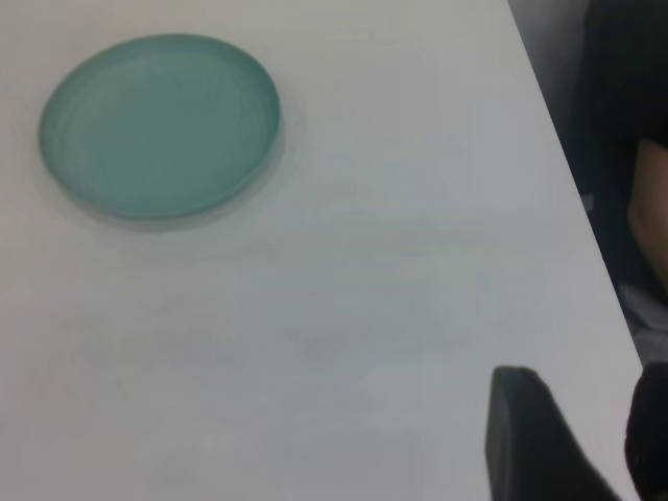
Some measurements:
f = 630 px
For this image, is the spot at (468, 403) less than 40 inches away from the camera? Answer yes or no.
Yes.
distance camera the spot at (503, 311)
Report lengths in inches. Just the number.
18.9
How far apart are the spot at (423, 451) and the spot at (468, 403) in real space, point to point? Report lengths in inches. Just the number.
1.9
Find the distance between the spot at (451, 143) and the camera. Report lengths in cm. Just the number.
56.4
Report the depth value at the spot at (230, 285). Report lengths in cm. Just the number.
49.1
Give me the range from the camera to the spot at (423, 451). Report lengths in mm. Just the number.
431
